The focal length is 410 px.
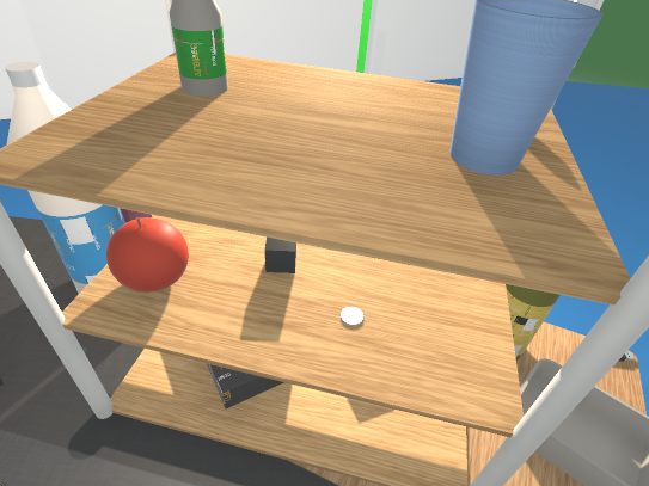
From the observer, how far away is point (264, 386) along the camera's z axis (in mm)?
483

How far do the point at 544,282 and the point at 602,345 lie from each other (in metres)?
0.052

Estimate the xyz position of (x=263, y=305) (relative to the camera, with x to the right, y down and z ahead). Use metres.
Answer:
(-0.059, 0.060, 0.395)

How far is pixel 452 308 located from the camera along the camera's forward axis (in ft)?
1.332

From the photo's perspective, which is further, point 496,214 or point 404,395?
point 404,395

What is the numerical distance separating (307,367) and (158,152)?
20.5 centimetres

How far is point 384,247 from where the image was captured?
0.232 metres

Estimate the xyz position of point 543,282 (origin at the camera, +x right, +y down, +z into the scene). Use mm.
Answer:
(116, 21, 218)

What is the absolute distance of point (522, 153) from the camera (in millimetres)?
297

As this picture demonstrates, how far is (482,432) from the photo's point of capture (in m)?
0.473

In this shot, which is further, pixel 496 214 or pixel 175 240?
pixel 175 240

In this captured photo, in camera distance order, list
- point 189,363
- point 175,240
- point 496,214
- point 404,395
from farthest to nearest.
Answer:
point 189,363, point 175,240, point 404,395, point 496,214

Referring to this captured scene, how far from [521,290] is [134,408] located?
46.4 cm

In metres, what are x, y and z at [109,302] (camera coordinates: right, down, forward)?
(-0.202, 0.056, 0.386)

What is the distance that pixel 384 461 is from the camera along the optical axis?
436mm

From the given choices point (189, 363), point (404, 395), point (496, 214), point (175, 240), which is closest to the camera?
point (496, 214)

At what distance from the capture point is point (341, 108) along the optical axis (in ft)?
1.254

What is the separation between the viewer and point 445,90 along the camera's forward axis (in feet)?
1.426

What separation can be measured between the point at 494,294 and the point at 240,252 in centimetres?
27.1

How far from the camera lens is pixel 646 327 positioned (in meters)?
0.210

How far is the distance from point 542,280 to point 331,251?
265mm

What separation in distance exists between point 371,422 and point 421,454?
6.3 cm
